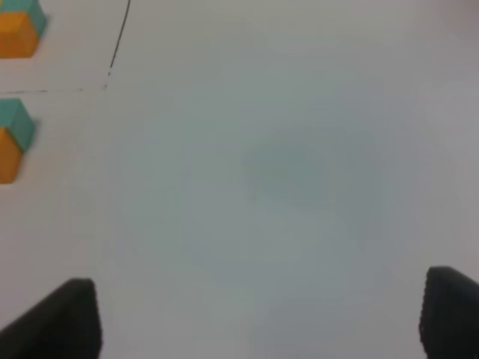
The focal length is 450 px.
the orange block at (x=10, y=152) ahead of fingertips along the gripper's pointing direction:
287 millimetres
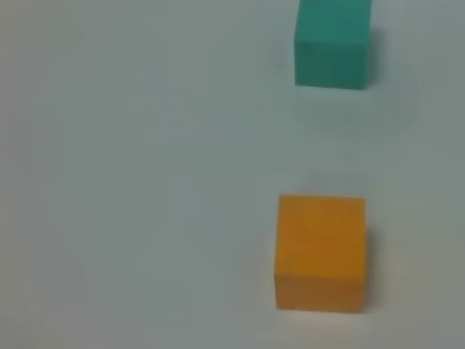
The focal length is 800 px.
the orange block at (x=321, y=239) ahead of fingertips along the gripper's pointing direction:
209 millimetres
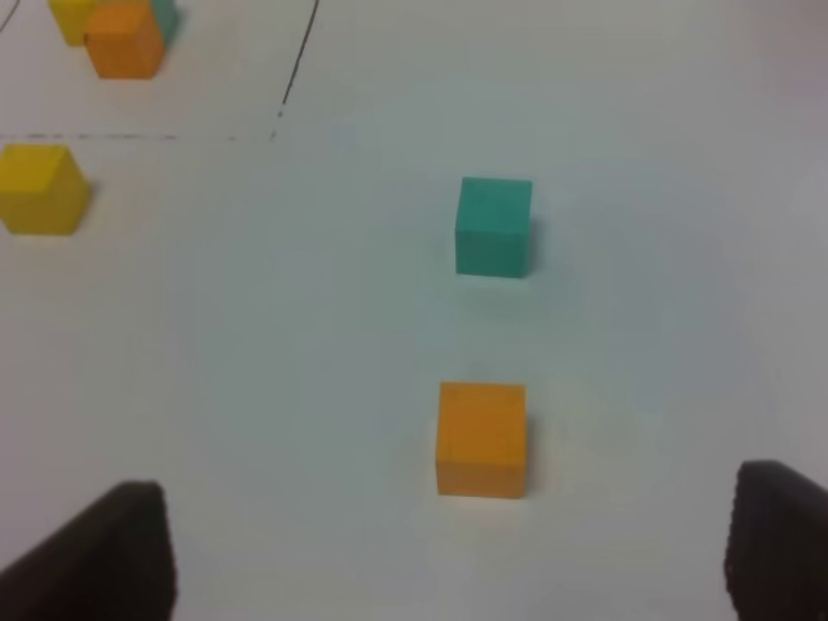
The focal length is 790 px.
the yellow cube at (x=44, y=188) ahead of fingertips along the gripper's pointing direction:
365 millimetres
